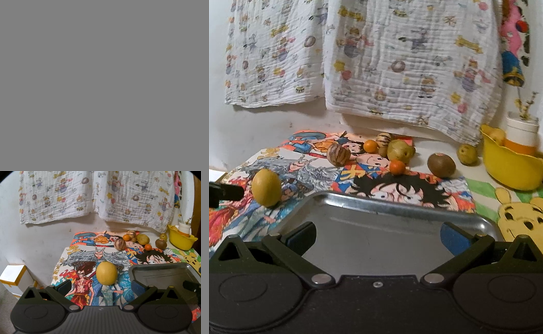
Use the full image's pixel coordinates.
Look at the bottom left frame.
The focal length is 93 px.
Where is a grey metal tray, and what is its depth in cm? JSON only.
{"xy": [165, 275], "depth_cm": 25.7}
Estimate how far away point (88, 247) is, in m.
0.381
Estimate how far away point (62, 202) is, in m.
0.389
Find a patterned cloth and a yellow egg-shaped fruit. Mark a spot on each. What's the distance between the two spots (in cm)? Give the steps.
Patterned cloth: at (95, 196), depth ≈ 37.7 cm
Yellow egg-shaped fruit: at (106, 273), depth ≈ 21.7 cm
Difference across the image ≈ 33.8 cm
Depth difference = 37.7 - 21.7 = 16.0 cm
Total distance = sqrt(difference across the image^2 + depth difference^2) = sqrt(33.8^2 + 16.0^2) = 37.4 cm
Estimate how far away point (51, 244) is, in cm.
54.3
